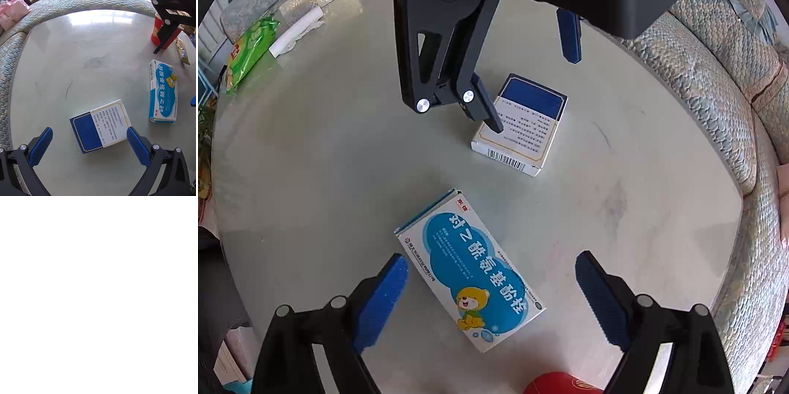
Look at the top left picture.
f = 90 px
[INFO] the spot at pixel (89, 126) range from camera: 0.127 meters
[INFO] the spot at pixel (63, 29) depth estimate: 0.194 meters
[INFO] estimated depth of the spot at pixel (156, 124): 0.143 meters
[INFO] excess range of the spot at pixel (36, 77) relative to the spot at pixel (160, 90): 0.037 meters
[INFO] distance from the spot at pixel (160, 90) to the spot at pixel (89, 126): 0.132 meters
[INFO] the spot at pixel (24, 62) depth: 0.182 meters
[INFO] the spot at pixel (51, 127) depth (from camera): 0.150 meters
